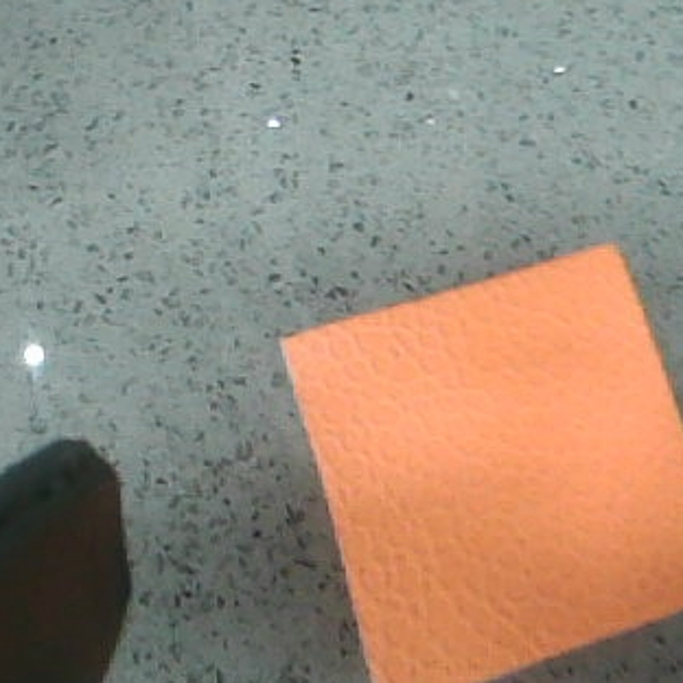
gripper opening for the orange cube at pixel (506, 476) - 5.7 cm
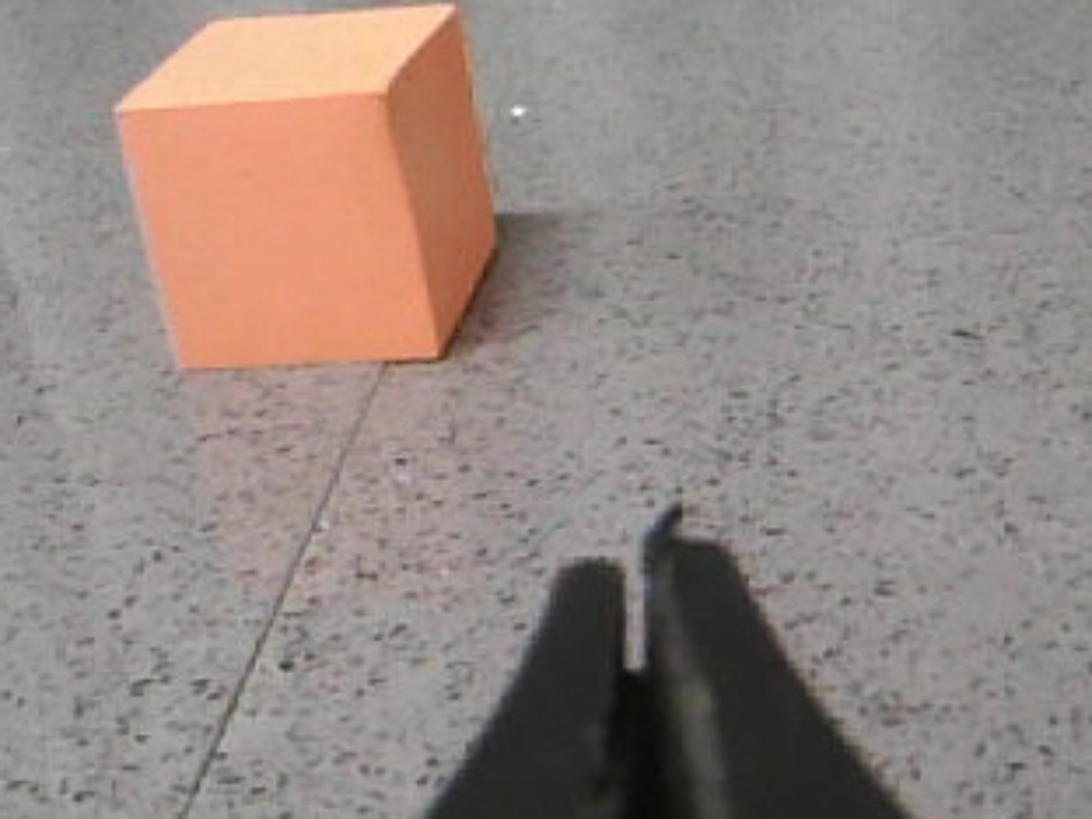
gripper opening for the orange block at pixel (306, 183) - 8.5 cm
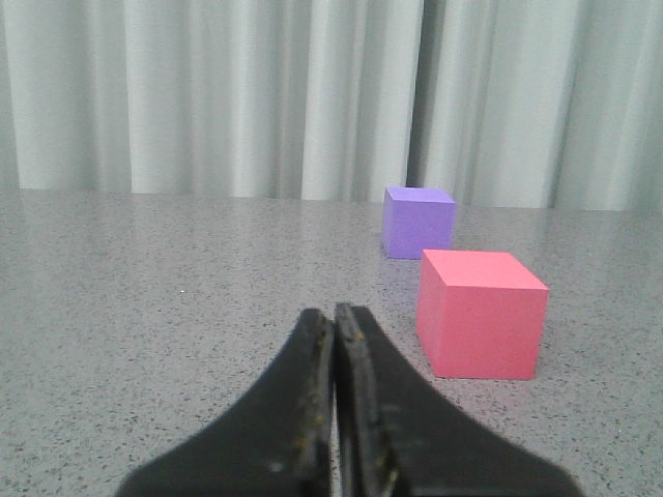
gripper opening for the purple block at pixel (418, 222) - 7.2 cm
